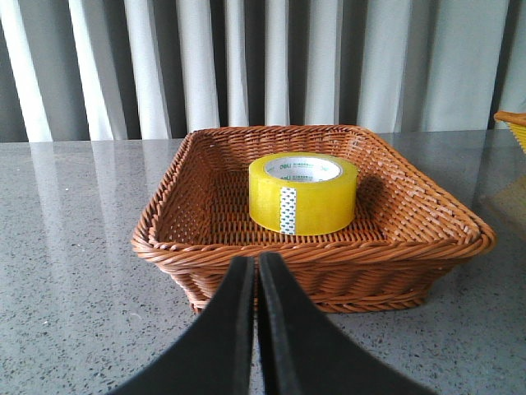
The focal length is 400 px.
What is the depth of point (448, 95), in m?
0.779
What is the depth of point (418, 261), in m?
0.249
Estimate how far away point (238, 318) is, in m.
0.078
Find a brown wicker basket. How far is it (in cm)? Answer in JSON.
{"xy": [409, 232], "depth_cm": 34.6}
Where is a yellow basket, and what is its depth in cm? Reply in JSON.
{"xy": [510, 117], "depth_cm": 58.4}
